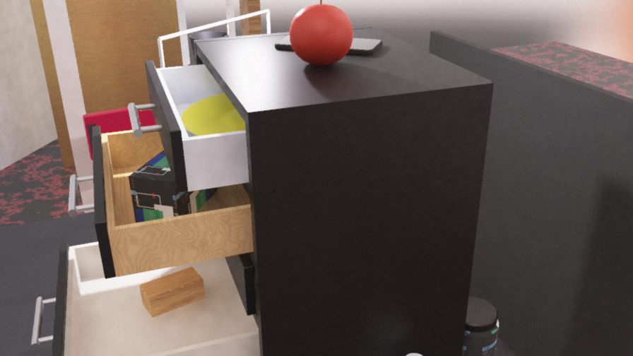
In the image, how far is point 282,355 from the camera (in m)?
0.78

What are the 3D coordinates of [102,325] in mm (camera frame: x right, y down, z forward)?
(-319, 220, 902)

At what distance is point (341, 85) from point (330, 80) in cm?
2.5

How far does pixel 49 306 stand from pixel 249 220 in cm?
61.9

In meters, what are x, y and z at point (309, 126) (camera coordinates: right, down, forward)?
(-0.007, -0.057, 0.664)

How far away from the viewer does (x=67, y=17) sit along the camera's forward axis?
2182 mm

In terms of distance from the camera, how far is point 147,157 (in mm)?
969

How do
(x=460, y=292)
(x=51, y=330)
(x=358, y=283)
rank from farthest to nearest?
(x=51, y=330) → (x=460, y=292) → (x=358, y=283)

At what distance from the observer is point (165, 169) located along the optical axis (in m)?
0.79

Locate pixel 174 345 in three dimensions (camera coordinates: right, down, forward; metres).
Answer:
(-0.202, 0.239, 0.860)

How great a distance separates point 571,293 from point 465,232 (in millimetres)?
614

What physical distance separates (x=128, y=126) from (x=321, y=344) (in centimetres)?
145.4

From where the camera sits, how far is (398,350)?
2.789ft

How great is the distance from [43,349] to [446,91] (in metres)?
0.80

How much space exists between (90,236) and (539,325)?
1050 millimetres

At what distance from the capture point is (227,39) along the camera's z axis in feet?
3.13

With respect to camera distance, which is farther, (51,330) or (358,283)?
(51,330)

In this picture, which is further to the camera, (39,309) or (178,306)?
(178,306)

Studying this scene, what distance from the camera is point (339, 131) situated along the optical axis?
678 mm

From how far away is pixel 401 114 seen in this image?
69.6 centimetres

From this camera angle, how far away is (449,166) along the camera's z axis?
74.9 cm

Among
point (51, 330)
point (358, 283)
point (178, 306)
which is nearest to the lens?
point (358, 283)
